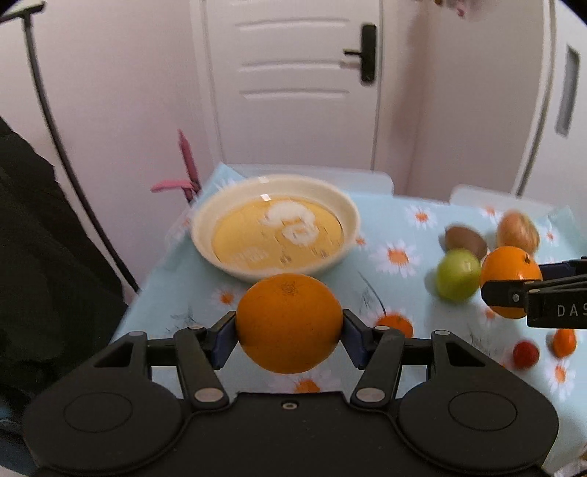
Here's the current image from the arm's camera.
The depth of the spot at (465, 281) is 0.231 m.
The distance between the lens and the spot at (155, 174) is 0.912 m.
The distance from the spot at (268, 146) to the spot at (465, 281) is 1.208 m.
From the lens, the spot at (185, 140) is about 0.494 m away.
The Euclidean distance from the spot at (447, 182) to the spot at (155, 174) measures 1.033 m.
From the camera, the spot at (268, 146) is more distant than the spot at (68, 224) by 0.850 m.
